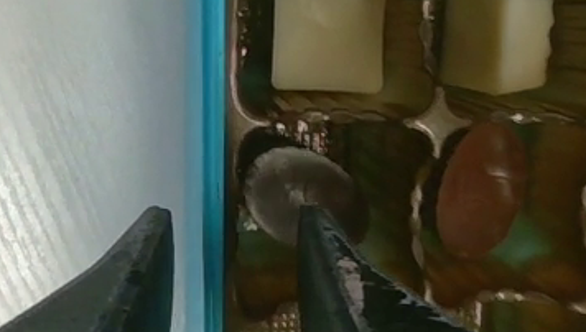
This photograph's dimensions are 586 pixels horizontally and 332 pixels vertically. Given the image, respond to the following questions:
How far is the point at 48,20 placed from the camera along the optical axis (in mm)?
176

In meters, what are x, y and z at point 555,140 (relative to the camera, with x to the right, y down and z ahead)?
(0.063, -0.006, 0.176)

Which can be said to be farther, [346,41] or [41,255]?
[41,255]

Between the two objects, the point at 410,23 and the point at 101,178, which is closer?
the point at 410,23

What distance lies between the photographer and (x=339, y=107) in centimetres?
16.6

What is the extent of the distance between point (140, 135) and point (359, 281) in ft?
0.33

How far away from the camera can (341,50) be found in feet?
0.54

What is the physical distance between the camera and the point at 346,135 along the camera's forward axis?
0.564 feet

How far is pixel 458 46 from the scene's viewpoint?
172mm

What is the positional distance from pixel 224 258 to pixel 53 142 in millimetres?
71

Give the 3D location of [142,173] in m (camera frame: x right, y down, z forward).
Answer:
(-0.041, 0.002, 0.189)

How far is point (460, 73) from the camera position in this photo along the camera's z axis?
172 millimetres

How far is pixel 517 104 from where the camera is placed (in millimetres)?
174

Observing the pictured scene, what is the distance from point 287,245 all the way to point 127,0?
0.245 feet

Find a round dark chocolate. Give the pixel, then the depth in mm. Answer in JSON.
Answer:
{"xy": [282, 179], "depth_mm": 166}

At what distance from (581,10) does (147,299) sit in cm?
12.0

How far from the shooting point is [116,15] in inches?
7.05
